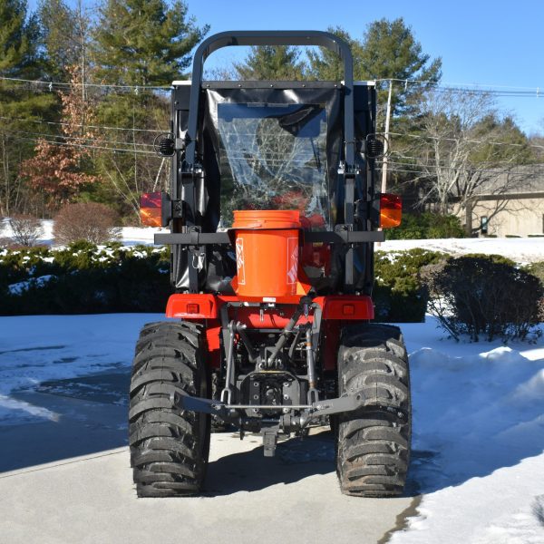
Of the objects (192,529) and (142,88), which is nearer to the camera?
(192,529)

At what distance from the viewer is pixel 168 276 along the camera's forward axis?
576 inches

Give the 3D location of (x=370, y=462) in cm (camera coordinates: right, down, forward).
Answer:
(56, 109, 452)

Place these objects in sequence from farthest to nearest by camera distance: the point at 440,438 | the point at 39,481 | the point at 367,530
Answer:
1. the point at 440,438
2. the point at 39,481
3. the point at 367,530

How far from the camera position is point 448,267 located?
10.6 meters

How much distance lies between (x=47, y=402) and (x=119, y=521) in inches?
129

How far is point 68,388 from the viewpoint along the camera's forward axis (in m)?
8.04

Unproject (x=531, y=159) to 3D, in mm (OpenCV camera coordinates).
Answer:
(16263, -7067, 49750)

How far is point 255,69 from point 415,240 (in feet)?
65.8

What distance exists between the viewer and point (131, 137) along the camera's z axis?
4222 centimetres

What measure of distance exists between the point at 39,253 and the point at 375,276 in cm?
681

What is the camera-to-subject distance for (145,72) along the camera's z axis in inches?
1674

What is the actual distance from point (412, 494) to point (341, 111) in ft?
8.07

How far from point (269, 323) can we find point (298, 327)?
21 cm

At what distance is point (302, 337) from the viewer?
4.85 meters

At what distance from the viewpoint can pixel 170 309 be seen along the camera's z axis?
485 cm

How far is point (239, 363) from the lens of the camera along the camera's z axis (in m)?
5.01

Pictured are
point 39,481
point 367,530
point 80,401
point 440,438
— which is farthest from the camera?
point 80,401

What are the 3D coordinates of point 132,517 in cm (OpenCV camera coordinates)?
(-78, 137, 444)

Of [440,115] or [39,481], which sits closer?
[39,481]

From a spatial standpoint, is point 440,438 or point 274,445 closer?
point 274,445

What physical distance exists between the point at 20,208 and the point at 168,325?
138ft

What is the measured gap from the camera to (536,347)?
988 cm
